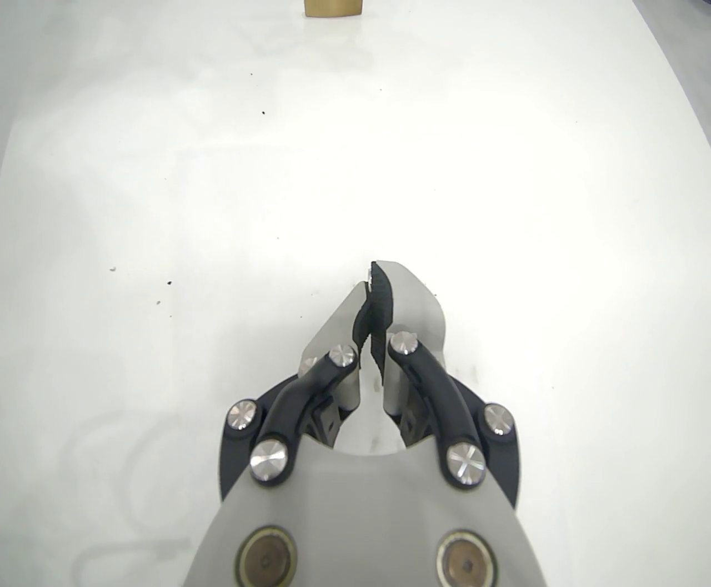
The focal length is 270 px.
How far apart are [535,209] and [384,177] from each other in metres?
0.104

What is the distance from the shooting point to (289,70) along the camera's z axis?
0.593 feet

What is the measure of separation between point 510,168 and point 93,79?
0.306 metres

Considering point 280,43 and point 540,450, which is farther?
point 280,43

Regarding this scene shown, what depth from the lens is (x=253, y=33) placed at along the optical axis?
0.612ft

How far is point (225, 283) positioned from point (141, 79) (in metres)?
0.166

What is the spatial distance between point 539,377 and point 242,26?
1.043 ft

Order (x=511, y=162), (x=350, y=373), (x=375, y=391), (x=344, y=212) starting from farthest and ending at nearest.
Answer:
(x=511, y=162), (x=344, y=212), (x=375, y=391), (x=350, y=373)

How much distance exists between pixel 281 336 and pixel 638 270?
0.240m

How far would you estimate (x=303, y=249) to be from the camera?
0.152m

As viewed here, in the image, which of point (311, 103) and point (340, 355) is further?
point (311, 103)

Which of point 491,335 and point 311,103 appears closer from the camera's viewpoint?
point 491,335

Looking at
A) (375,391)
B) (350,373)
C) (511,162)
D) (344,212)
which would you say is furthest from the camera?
(511,162)

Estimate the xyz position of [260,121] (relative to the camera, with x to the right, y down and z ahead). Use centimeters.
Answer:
(-6.3, -10.4, 17.0)

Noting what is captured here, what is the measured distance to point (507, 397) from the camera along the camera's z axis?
0.145 metres

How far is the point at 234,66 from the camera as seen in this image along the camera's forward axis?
0.585 feet

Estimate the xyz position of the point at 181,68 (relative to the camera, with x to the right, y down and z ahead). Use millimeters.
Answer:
(-125, -150, 175)

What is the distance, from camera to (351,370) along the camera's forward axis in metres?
0.076

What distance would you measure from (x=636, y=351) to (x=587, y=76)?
9.06 inches

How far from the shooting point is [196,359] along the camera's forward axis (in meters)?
0.134

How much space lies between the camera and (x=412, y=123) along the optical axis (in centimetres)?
17.9

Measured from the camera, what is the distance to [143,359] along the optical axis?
0.434 feet

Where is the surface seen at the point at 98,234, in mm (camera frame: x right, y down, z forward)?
(-152, -27, 145)
